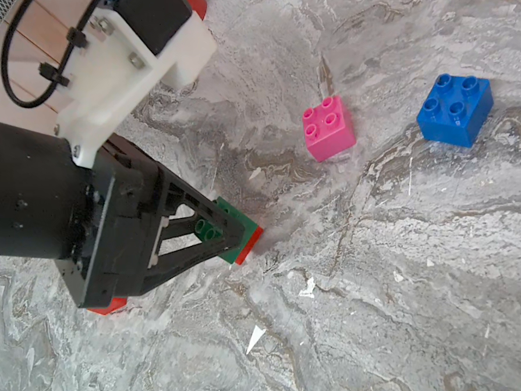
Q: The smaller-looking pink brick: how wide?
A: 36 mm
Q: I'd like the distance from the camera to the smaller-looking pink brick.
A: 279 mm
